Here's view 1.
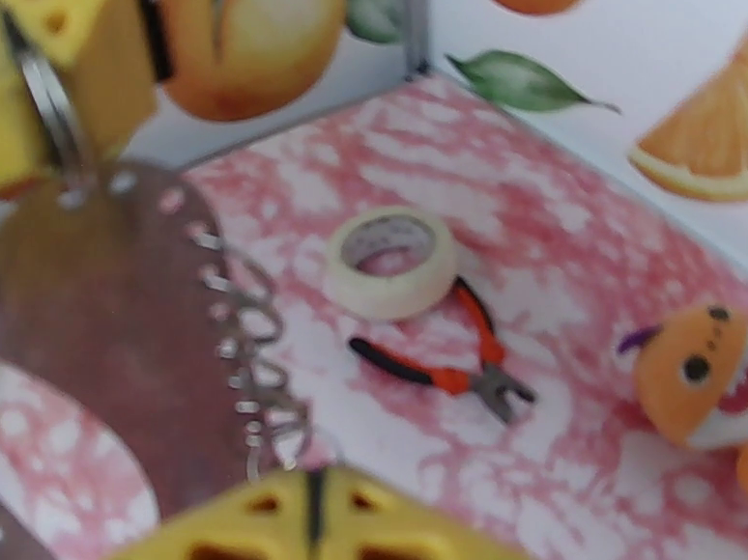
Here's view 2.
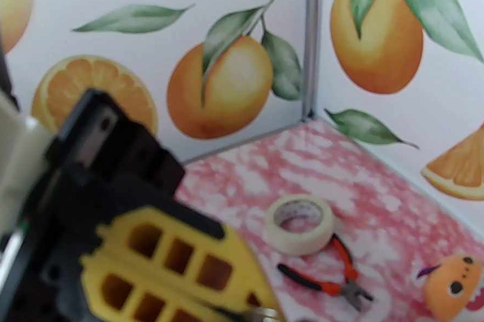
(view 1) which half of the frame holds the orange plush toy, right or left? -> right
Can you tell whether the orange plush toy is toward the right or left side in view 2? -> right
